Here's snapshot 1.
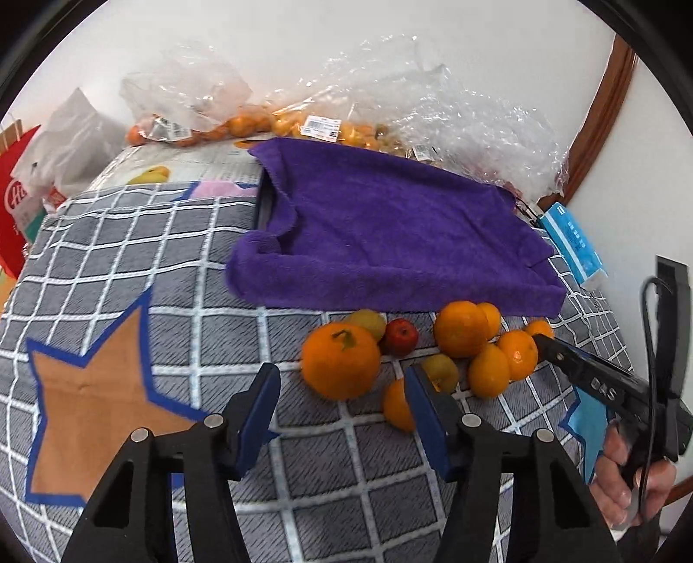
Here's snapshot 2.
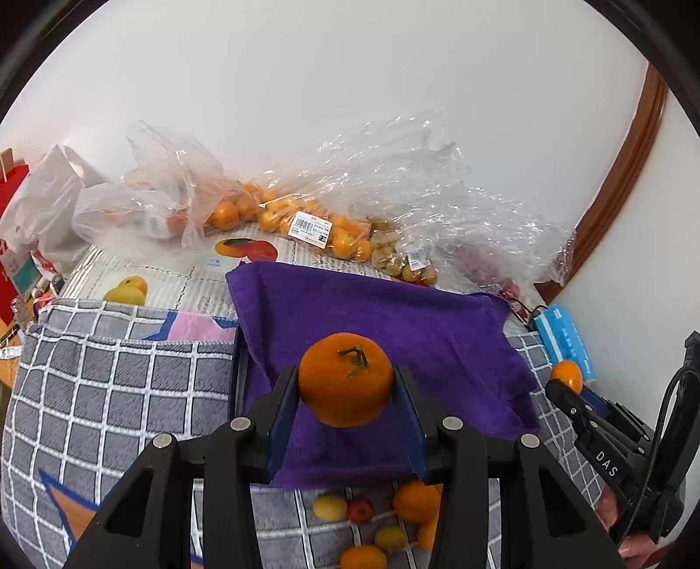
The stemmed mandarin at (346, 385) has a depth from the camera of 10.2 centimetres.
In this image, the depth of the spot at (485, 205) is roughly 31.3 centimetres.
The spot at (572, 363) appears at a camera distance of 16.5 centimetres.
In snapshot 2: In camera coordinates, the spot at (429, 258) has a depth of 37.5 centimetres.
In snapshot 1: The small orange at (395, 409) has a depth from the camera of 13.1 centimetres.
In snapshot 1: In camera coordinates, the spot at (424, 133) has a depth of 34.0 centimetres.
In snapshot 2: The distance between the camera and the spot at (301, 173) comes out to 33.2 centimetres.
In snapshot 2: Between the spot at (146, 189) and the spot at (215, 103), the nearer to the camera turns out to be the spot at (146, 189).
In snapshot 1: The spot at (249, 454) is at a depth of 6.9 centimetres.
